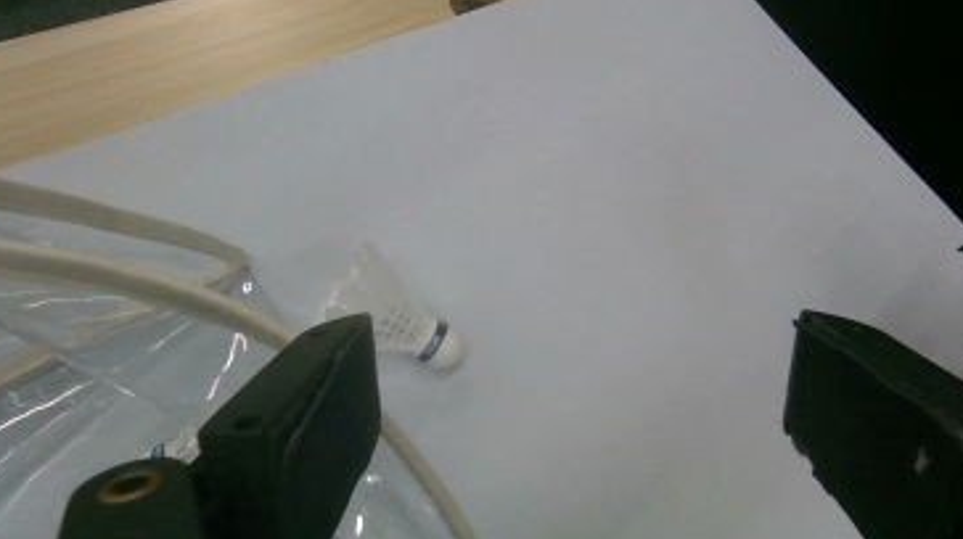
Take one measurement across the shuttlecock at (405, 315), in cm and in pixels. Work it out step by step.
Real span: about 8.4 cm
Edge pixels: (347, 278), (463, 352)
Span in pixels = sqrt((463 - 347)^2 + (352 - 278)^2) = 138 px
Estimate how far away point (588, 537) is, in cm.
32.4
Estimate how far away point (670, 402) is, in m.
0.37
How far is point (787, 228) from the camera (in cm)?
45.2
